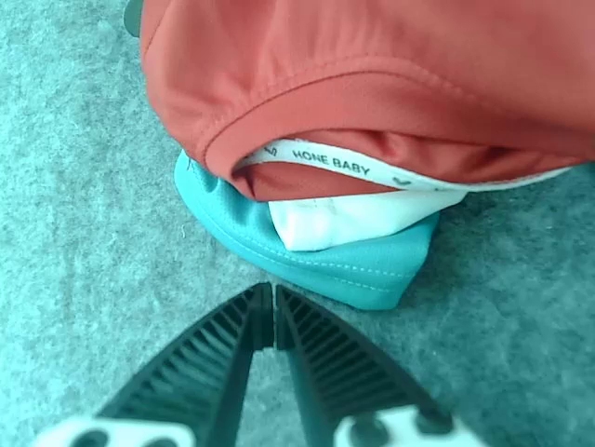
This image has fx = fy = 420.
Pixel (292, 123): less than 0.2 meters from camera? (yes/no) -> yes
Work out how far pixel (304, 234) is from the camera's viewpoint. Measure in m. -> 0.136 meters
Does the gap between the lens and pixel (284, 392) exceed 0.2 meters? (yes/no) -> no
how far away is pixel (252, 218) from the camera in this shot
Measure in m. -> 0.145 meters
